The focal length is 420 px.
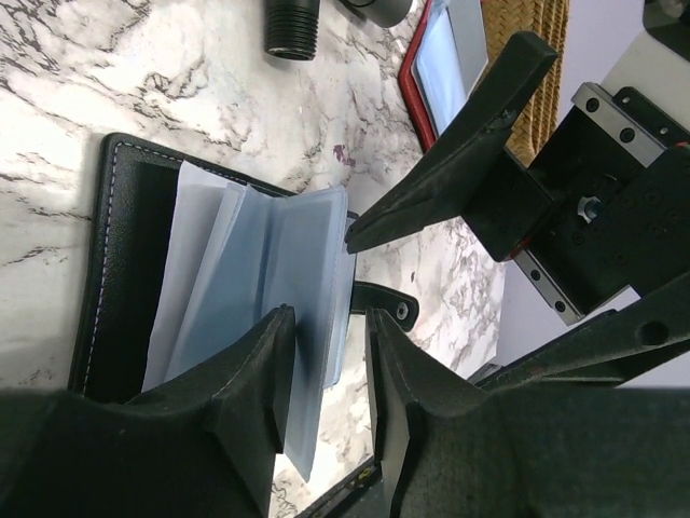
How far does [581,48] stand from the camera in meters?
0.725

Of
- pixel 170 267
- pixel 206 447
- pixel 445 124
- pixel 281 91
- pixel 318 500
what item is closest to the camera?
pixel 206 447

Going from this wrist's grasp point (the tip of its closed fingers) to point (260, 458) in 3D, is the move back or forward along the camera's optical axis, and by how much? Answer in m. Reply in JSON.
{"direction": "back", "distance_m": 0.047}

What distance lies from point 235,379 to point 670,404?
0.233ft

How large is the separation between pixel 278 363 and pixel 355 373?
16.9 cm

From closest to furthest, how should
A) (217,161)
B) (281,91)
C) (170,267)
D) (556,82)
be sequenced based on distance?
(170,267) → (217,161) → (281,91) → (556,82)

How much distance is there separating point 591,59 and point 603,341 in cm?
75.4

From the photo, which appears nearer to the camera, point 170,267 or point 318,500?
point 170,267

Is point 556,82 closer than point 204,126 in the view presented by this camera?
No

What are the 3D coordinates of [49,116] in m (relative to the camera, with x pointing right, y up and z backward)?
(-0.080, 0.040, -0.112)

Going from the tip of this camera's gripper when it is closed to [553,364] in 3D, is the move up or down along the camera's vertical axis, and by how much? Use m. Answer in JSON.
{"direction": "down", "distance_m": 0.018}

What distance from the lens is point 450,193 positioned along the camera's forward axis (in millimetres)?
221

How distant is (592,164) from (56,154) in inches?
8.14

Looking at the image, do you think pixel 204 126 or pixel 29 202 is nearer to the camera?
pixel 29 202

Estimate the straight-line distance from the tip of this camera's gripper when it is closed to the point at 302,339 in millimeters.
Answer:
13

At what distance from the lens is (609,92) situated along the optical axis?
17.7 cm

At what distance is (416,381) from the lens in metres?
0.083

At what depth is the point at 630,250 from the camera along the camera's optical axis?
0.172m

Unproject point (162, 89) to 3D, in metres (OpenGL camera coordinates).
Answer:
(-0.062, 0.058, -0.139)

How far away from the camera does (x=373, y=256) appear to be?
0.945 ft

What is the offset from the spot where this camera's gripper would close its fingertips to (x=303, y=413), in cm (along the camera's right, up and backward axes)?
(-1.0, -3.5, -0.3)

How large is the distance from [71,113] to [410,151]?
0.243m

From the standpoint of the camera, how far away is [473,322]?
57.5 centimetres

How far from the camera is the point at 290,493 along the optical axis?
234 mm

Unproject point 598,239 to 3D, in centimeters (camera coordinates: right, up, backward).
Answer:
(10.8, 1.1, -18.1)

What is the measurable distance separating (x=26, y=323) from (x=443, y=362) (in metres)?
0.415

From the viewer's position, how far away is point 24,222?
11.0 cm
